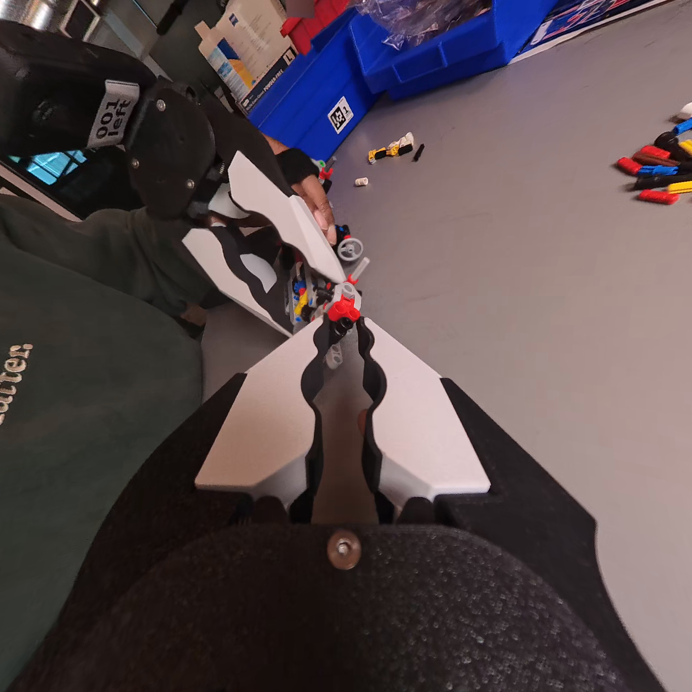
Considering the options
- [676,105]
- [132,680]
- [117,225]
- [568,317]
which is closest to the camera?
[132,680]

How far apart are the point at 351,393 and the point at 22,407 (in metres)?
0.24

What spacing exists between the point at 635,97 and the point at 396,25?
0.958ft

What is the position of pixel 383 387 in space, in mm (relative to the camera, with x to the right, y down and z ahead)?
(12, 13, 92)

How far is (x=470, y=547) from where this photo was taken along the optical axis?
0.05 metres

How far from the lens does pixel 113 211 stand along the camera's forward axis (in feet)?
1.16

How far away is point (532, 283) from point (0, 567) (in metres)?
0.36

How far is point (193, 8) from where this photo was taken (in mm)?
4359

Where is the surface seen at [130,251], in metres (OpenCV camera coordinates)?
(-0.258, -0.113, 0.349)

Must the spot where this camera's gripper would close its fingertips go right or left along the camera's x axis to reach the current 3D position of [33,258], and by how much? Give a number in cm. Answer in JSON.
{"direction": "left", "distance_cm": 28.7}

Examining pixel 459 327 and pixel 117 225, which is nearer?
pixel 459 327

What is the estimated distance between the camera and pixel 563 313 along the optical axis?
0.502 feet

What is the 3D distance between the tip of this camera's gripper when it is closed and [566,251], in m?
0.14

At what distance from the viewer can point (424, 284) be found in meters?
0.22

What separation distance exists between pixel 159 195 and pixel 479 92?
336mm

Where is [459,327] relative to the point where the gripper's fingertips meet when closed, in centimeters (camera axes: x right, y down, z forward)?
(7.3, 0.2, 3.3)

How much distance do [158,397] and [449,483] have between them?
31.8 centimetres

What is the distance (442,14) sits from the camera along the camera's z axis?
1.009 feet

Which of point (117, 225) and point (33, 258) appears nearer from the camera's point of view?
point (33, 258)

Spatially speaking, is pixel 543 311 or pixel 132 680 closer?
pixel 132 680

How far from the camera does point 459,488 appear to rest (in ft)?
0.21

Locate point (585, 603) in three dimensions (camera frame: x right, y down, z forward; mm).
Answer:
(39, 41, 47)

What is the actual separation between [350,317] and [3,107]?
0.513 feet

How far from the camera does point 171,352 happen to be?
34.1cm

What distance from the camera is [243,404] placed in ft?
0.27

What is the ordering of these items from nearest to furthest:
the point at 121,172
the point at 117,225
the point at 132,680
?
the point at 132,680 < the point at 117,225 < the point at 121,172

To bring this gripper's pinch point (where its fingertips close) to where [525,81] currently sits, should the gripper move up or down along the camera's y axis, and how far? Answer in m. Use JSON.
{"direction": "up", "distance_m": 0.232}
